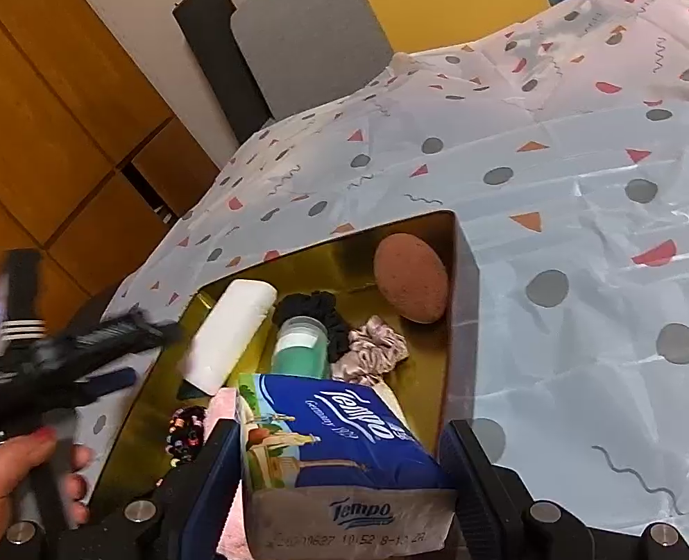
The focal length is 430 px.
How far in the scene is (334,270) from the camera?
36.6cm

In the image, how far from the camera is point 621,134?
346mm

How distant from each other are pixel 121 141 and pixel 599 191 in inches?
53.67

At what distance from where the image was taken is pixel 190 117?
1.478 metres

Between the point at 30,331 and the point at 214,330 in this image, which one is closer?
the point at 30,331

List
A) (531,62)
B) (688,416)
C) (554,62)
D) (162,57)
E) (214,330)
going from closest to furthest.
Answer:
1. (688,416)
2. (214,330)
3. (554,62)
4. (531,62)
5. (162,57)

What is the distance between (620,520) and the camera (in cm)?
14.5

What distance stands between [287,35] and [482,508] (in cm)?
111.9

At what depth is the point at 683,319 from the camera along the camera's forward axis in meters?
0.196

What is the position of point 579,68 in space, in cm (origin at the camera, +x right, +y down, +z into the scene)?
(33.7, -31.2, 49.5)

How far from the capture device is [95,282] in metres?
1.053

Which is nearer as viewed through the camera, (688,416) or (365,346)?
(688,416)

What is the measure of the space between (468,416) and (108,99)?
146.0 centimetres

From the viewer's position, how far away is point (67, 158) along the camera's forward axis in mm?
1029

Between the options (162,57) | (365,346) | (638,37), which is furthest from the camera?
(162,57)

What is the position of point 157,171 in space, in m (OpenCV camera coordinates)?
(-0.636, -0.382, 1.338)

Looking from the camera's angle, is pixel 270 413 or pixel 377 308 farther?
pixel 377 308

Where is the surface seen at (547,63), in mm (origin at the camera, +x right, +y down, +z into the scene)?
(330, -360, 578)

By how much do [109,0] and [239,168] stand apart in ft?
3.328

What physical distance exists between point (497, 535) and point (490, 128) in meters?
0.539

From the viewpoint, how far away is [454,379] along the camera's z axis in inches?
8.03

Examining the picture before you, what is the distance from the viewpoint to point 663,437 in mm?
160

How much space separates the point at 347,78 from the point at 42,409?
0.969 metres
